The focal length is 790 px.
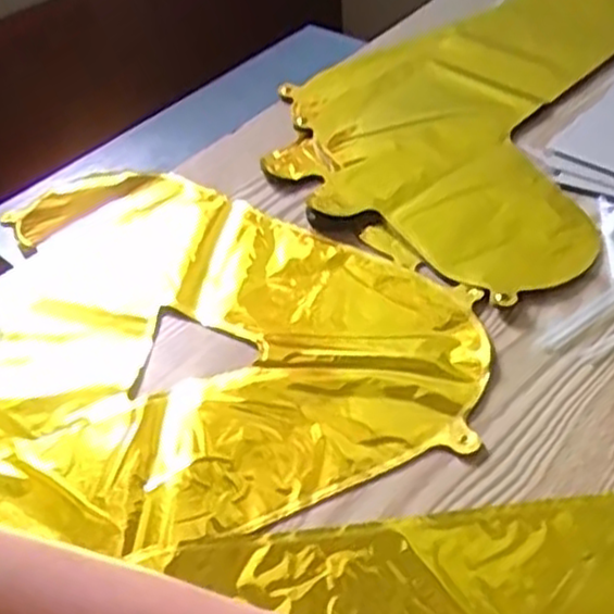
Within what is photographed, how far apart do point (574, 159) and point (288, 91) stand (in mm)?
242

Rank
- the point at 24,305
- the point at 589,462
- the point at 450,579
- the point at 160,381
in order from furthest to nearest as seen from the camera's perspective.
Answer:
the point at 24,305 → the point at 160,381 → the point at 589,462 → the point at 450,579

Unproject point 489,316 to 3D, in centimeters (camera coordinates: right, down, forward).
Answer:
(10.7, 0.6, 46.6)

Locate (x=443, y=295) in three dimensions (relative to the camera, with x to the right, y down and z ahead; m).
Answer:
(0.082, -0.007, 0.478)

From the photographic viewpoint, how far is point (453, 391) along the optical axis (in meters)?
0.423

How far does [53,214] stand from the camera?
596 mm

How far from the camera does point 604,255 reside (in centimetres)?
49.4

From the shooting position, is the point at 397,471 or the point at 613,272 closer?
the point at 397,471

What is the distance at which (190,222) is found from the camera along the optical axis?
0.561m

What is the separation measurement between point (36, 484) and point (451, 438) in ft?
0.702

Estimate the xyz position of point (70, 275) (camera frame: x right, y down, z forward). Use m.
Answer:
(-0.162, -0.021, 0.531)

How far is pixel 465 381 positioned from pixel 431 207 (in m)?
0.160

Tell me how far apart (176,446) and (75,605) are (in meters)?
0.137

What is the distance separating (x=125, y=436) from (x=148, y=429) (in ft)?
0.041

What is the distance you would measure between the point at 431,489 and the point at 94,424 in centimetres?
18.1

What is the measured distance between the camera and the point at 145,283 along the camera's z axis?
1.770 ft

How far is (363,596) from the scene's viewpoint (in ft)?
1.147

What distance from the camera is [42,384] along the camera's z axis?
445mm

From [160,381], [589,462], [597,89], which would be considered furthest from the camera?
[597,89]

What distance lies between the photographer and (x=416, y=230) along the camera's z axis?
0.526 m

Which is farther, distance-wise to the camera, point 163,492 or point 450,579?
point 163,492

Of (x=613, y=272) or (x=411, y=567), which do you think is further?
(x=613, y=272)

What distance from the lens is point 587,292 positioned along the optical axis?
474 millimetres
